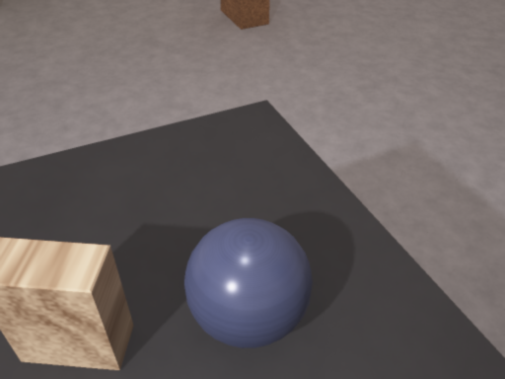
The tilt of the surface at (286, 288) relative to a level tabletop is 51°.
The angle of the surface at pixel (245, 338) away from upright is 0°.
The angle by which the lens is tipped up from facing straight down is 48°.
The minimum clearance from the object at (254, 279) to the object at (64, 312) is 3.1 cm.
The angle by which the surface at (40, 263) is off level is 0°.
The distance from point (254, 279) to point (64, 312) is 8.7 cm.
